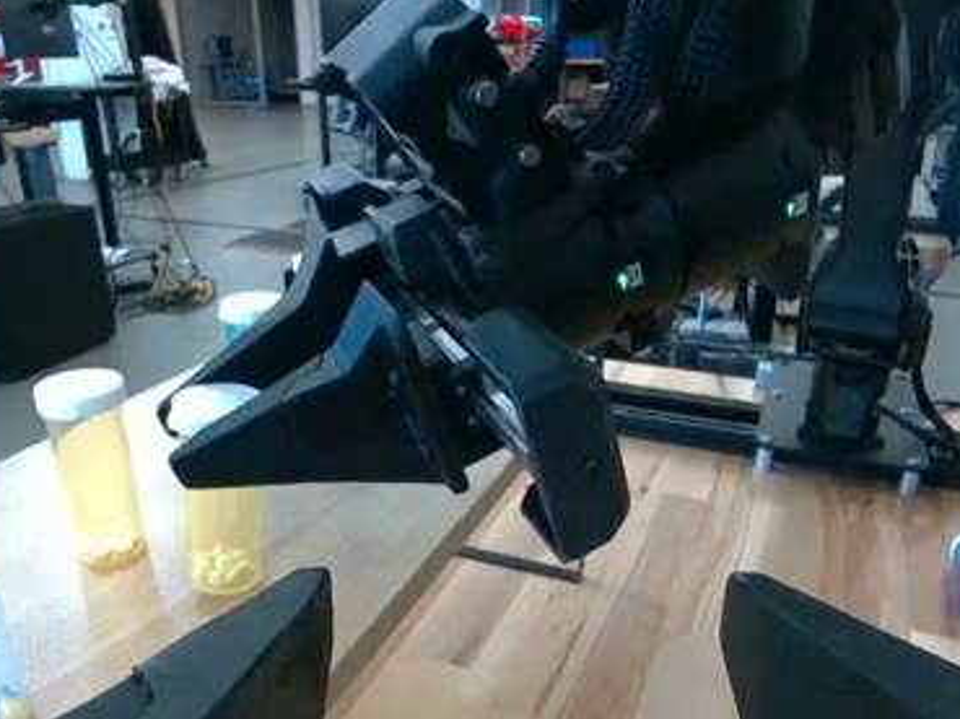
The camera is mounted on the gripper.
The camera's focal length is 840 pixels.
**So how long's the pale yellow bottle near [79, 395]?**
65 millimeters

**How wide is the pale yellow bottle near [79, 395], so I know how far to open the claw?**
22 millimeters

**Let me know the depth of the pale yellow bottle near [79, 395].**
261 millimeters

